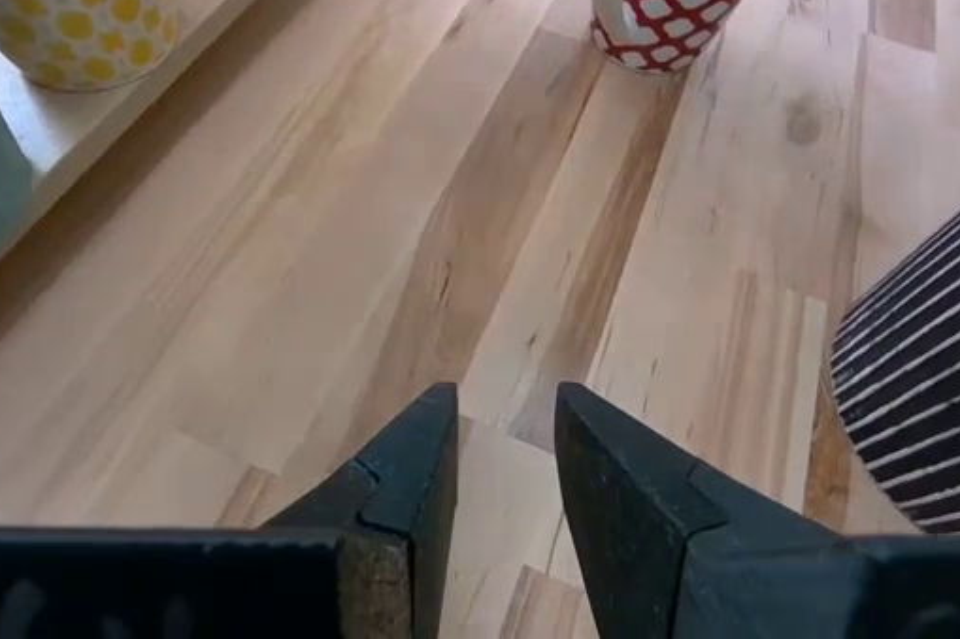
Where does the yellow-dotted mug near <74, 16> sit, left or right, with respect to the gripper?
[A] right
[B] left
Answer: [B] left
0.3 m forward along the gripper axis — would that still leave it short of the yellow-dotted mug near <74, 16>?
[A] Yes
[B] No
Answer: [B] No
In the wrist cam, what up/down offset separates the end effector's pointing axis from the yellow-dotted mug near <74, 16>?
[A] down 0.08 m
[B] up 0.08 m
Answer: [B] up 0.08 m
